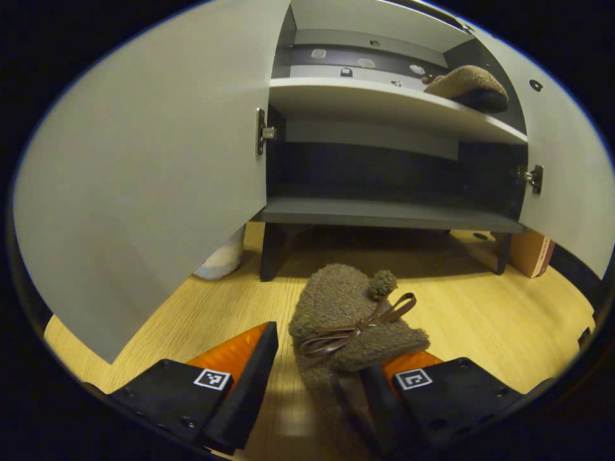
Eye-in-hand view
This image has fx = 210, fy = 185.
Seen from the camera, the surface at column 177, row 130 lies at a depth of 85 millimetres.
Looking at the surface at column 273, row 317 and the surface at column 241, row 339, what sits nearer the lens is the surface at column 241, row 339.
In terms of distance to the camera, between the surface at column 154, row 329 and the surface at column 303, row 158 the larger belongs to the surface at column 303, row 158.
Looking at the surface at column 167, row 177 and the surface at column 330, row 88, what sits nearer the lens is the surface at column 167, row 177.
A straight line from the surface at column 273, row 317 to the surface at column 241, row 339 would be 154 millimetres long.
